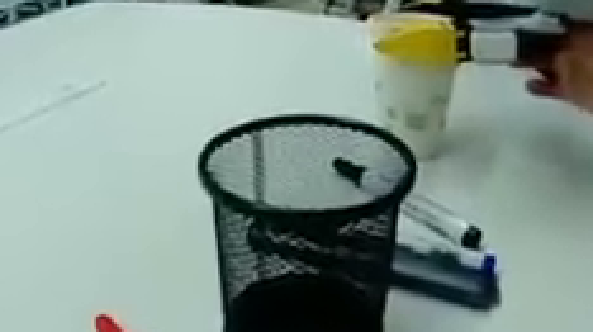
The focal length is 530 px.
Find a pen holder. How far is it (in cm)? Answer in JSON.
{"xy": [305, 244], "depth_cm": 19.3}
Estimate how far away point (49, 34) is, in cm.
96.0
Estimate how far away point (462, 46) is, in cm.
37.3
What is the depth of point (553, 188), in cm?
37.2
